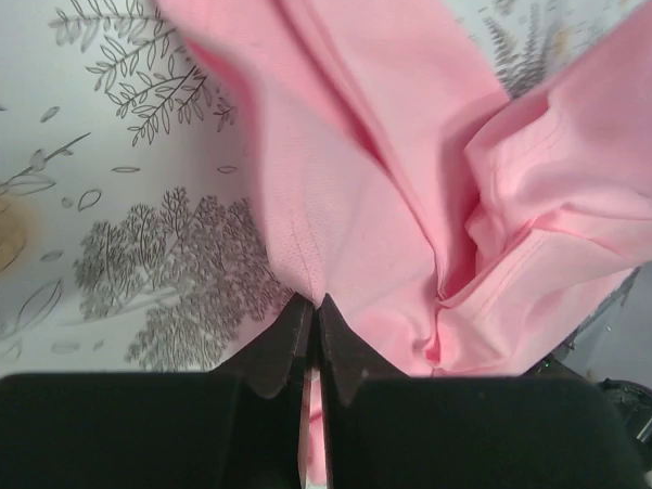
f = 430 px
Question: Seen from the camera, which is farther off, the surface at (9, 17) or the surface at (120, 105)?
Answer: surface at (120, 105)

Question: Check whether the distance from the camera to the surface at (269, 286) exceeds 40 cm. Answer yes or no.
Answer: no

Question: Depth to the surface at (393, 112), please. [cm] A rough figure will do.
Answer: 19

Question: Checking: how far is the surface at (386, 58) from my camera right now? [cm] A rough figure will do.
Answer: 18

